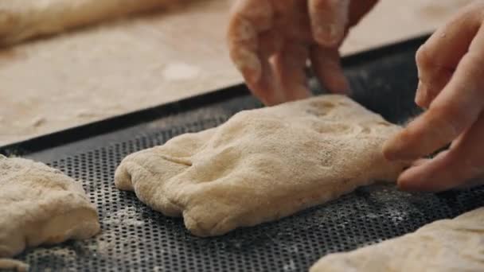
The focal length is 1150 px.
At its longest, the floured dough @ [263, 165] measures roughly 17.0 centimetres.
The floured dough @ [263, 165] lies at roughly 66.5 centimetres from the camera.
